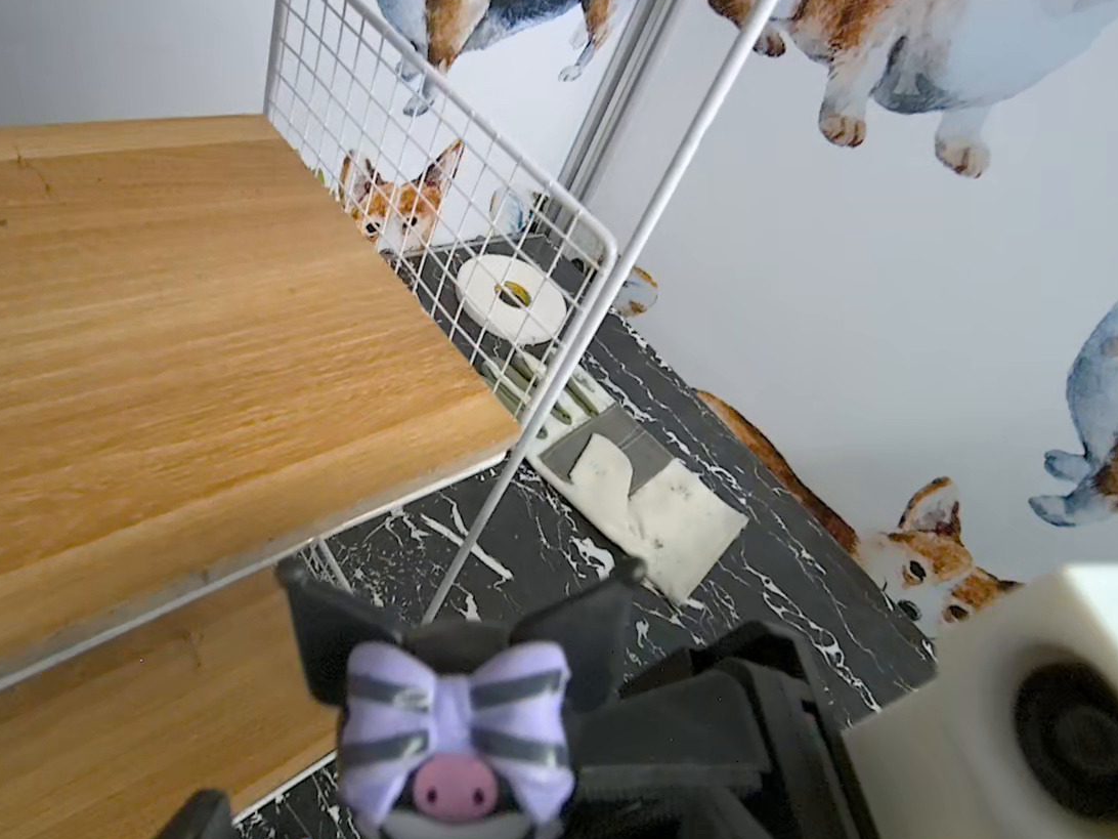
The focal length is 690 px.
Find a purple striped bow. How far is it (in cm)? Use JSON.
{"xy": [419, 713], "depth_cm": 8.6}
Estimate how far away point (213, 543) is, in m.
0.175
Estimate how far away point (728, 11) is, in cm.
66.8
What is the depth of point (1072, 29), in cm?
49.2
